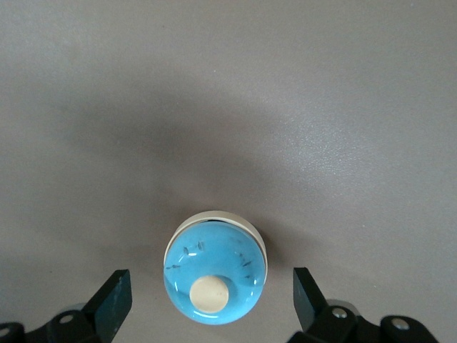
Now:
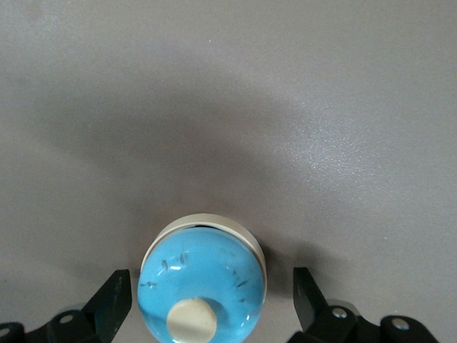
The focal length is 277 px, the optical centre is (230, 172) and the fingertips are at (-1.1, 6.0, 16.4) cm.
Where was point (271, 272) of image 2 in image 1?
[270, 253]
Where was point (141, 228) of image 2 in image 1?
[158, 219]
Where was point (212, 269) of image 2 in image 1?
[223, 253]
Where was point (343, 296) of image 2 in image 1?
[331, 276]
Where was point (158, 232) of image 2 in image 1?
[177, 225]
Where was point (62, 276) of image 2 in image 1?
[91, 259]
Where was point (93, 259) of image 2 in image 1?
[119, 245]
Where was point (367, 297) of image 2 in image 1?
[350, 275]
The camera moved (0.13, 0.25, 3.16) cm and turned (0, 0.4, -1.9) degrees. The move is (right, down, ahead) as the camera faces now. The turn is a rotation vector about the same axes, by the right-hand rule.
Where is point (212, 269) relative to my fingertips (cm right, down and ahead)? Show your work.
In image 1: (223, 253)
Lens distortion: small
Without the rotation = (223, 253) rotated by (0, -0.4, 1.9) degrees = (218, 253)
Parallax in y = 253 - 269 = -16 px
Pixels from centre = 253 - 172 = 81 px
Depth = (focal length × move down - pixels from centre × move ahead) / parallax = (277 × 0.25 - 81 × 3.16) / (-16) = (69.25 - 255.96) / (-16) = -186.71 / (-16) = 11.7 cm
Right of the camera = (x - centre x) × depth / focal length = (212 - 230) × 11.7 / 277 = -0.8 cm
Down from the camera = (y - centre y) × depth / focal length = (269 - 172) × 11.7 / 277 = 4.1 cm
Offset = (right, down, depth) - fingertips = (-0.8, 4.1, 11.7) - (-1.1, 6.0, 16.4) = (0.3, -1.9, -4.7) cm
Is that point where the fingertips would close? no
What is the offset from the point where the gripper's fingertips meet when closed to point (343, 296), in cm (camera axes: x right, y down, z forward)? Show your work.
In image 1: (331, 276)
Lens distortion: small
Without the rotation = (331, 276) rotated by (0, -0.4, 1.9) degrees = (325, 279)
Parallax in x = 325 - 343 = -18 px
Pixels from centre = 325 - 230 = 95 px
Depth = (focal length × move right - pixels from centre × move ahead) / parallax = (277 × 0.13 - 95 × 3.16) / (-18) = (36.01 - 300.2) / (-18) = -264.19 / (-18) = 14.7 cm
Right of the camera ≈ 6.1 cm
Down from the camera ≈ 6.7 cm
Offset = (right, down, depth) - fingertips = (6.1, 6.7, 14.7) - (-1.1, 6.0, 16.4) = (7.2, 0.7, -1.7) cm
Is that point where the fingertips would close? no
